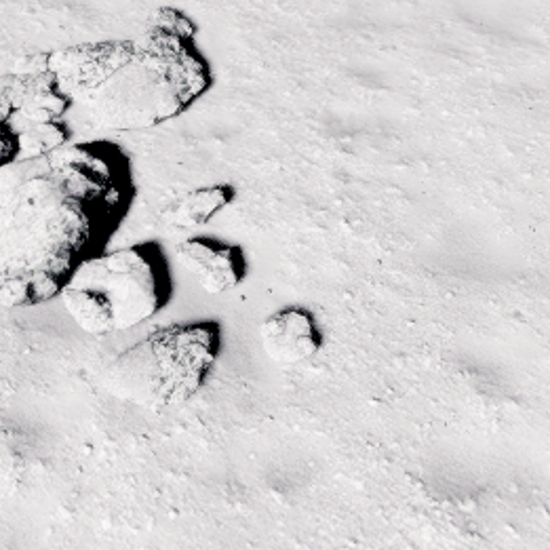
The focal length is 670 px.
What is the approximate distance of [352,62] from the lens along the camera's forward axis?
9.33m

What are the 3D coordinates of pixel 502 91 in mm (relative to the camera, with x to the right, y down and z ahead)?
(2685, -2275, 9084)

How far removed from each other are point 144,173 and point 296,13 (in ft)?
12.5

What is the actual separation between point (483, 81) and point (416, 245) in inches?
115

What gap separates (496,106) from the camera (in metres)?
8.90

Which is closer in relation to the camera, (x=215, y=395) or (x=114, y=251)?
(x=215, y=395)

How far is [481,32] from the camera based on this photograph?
9.85 m

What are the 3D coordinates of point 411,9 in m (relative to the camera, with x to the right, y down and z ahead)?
(1.84, -3.78, 10.15)

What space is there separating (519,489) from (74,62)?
275 inches

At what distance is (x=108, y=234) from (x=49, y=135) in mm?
1743

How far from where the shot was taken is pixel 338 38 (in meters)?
9.65

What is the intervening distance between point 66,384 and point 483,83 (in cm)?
640

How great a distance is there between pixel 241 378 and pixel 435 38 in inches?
229

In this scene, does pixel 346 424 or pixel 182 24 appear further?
pixel 182 24

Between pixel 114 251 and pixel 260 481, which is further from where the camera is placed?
pixel 114 251

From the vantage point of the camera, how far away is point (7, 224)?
6.88 meters

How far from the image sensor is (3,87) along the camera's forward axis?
8408 mm

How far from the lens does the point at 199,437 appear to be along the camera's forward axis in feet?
19.9

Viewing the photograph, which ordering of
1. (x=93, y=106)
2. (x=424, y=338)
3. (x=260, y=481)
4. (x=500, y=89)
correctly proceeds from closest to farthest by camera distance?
(x=260, y=481)
(x=424, y=338)
(x=93, y=106)
(x=500, y=89)

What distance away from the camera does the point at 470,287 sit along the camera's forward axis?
7273mm

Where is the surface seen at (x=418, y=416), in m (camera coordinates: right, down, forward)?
(1.19, 1.24, 6.40)

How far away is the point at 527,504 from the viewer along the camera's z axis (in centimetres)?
605

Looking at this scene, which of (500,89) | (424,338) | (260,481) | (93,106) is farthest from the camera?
(500,89)
